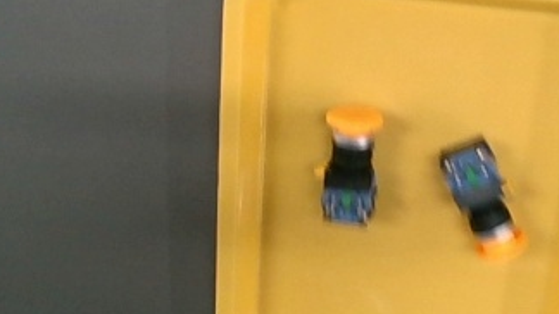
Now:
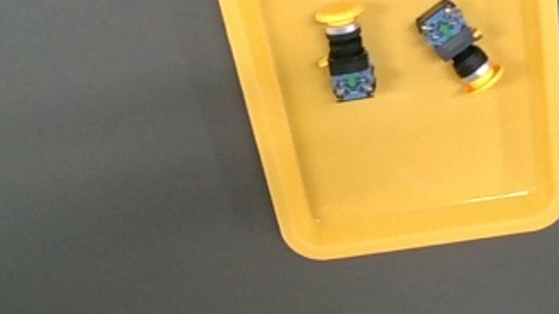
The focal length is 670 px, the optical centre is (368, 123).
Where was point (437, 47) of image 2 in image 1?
[456, 191]
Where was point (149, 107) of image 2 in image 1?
[110, 159]
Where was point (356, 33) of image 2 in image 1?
[367, 149]
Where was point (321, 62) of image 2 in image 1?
[318, 169]
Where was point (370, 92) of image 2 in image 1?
[363, 218]
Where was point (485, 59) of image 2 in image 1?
[507, 219]
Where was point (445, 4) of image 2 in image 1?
[479, 143]
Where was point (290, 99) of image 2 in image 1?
[271, 197]
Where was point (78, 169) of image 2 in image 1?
[11, 203]
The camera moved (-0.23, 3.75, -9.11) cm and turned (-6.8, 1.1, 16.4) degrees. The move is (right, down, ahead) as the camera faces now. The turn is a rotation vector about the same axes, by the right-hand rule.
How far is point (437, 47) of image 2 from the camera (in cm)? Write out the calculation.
In image 1: (456, 191)
Lens distortion: small
Corrected for the turn = (456, 191) rotated by (6.8, -1.1, -16.4) degrees = (447, 87)
Parallax in y = 87 - 47 = 40 px
Pixels from centre = 87 - 123 = -36 px
Depth = (focal length * move down - pixels from centre * move ahead) / parallax = (670 * 3.75 - (-36) * (-9.11)) / 40 = (2512.5 - 327.96) / 40 = 2184.54 / 40 = 54.6 cm
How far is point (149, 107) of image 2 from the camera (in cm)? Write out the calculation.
In image 1: (110, 159)
Lens distortion: small
Corrected for the turn = (110, 159) rotated by (6.8, -1.1, -16.4) degrees = (106, 154)
Parallax in y = 154 - 107 = 47 px
Pixels from centre = 154 - 123 = 31 px
Depth = (focal length * move down - pixels from centre * move ahead) / parallax = (670 * 3.75 - 31 * (-9.11)) / 47 = (2512.5 - (-282.41)) / 47 = 2794.91 / 47 = 59.5 cm
